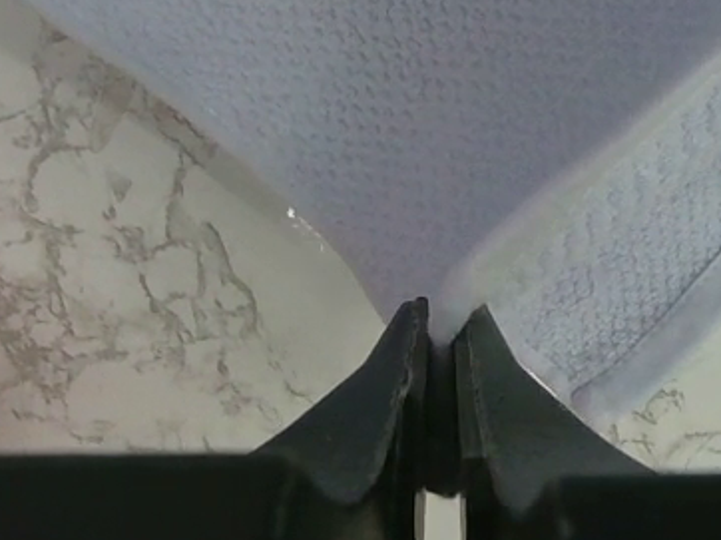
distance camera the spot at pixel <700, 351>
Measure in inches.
9 inches.
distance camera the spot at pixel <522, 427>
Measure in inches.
3 inches.
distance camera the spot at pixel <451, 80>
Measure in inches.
8 inches.
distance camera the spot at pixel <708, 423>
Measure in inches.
9 inches.
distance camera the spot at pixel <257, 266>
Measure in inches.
9 inches.
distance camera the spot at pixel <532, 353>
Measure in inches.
9 inches.
